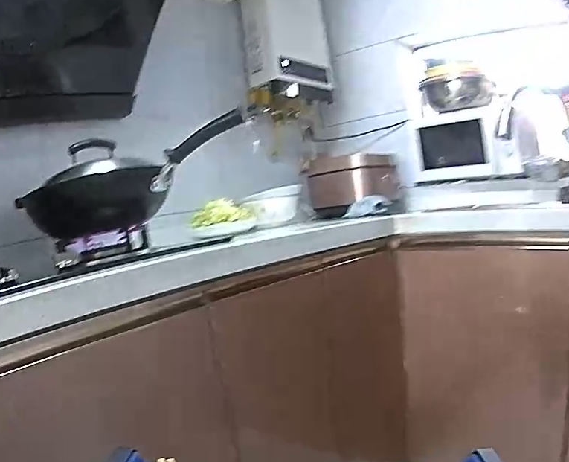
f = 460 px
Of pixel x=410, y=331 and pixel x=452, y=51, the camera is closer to pixel x=410, y=331.
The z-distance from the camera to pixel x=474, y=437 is 3.4 feet.
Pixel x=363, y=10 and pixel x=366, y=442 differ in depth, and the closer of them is pixel x=366, y=442.
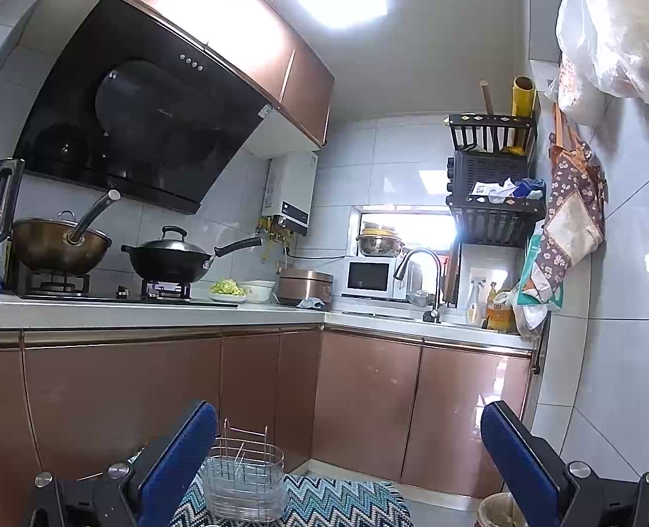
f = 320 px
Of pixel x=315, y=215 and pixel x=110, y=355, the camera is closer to pixel x=110, y=355.
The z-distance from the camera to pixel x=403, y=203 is 6.3 feet.
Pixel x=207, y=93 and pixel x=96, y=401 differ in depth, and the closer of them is pixel x=96, y=401.
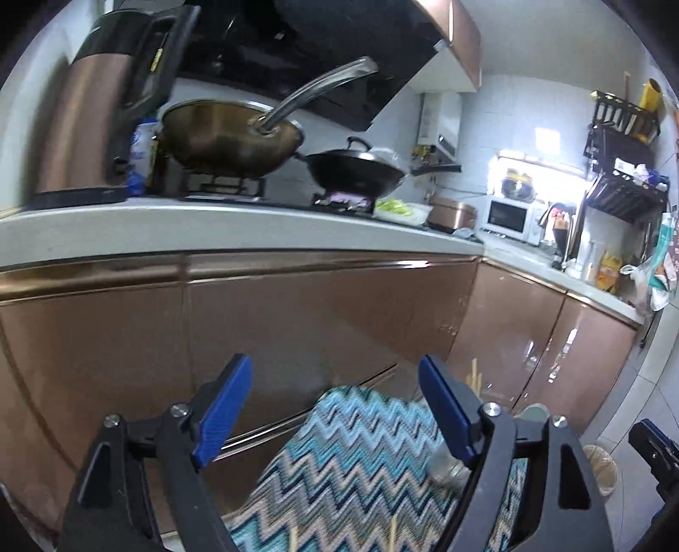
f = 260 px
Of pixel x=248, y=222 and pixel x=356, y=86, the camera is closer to pixel x=248, y=222.
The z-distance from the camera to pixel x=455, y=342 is 3.9 feet.
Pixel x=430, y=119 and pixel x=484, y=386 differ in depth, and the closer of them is pixel x=484, y=386.
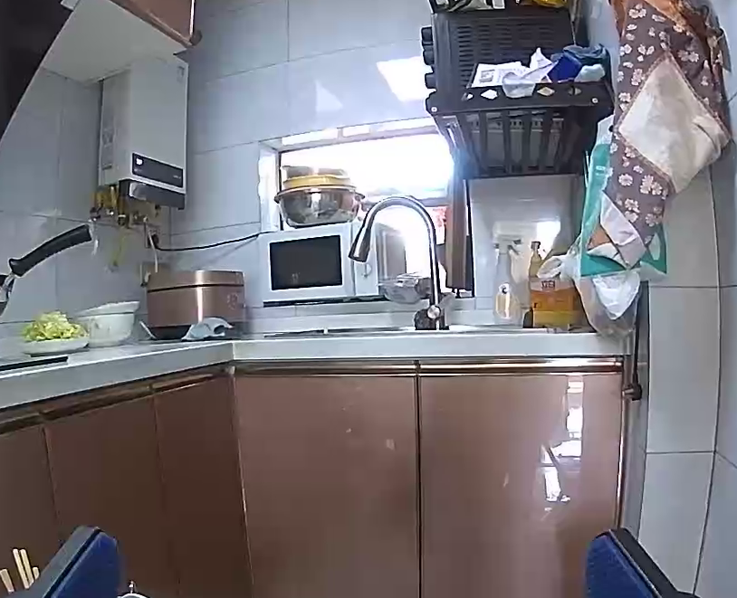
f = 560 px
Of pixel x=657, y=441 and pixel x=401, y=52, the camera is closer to pixel x=657, y=441.
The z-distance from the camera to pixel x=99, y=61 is 4.7 feet.
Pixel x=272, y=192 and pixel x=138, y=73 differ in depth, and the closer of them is pixel x=138, y=73.
